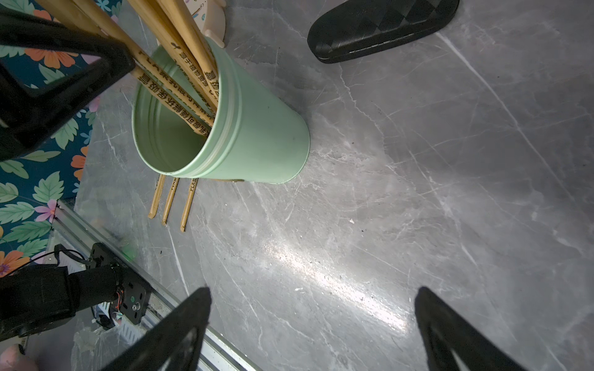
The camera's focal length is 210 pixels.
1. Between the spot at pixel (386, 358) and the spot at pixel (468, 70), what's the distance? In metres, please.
It's about 0.307 metres.
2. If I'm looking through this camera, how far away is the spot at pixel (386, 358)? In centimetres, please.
Maybe 23.3 centimetres.
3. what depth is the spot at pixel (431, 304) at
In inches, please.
It's roughly 3.1 inches from the lens.
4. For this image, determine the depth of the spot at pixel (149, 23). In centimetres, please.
It's about 11.3 centimetres away.
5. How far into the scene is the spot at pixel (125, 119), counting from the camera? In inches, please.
Its depth is about 17.9 inches.
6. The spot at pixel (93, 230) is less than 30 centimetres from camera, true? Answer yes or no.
no
